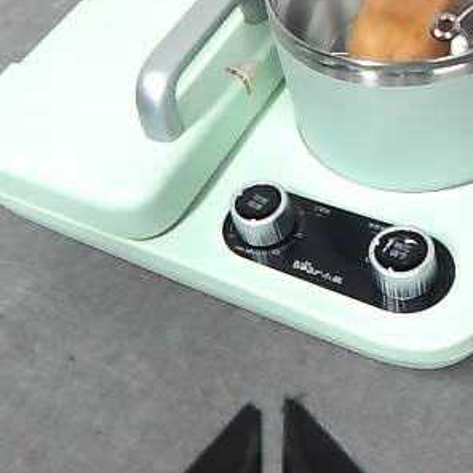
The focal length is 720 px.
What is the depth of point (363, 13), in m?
0.376
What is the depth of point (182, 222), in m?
0.423
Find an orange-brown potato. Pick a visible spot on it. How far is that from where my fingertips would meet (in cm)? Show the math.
Where the fingertips would meet: pixel (274, 428), depth ≈ 12.3 cm
Orange-brown potato: pixel (403, 2), depth ≈ 36.7 cm
Ahead = object depth - fingertip depth = 36.7 - 12.3 = 24.4 cm
Right of the fingertips ≈ 6.8 cm
Down from the fingertips ≈ -15.8 cm
Distance = √(ahead² + right² + down²) = √(24.4² + 6.8² + (-15.8)²) = 29.9 cm
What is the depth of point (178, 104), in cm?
41.8
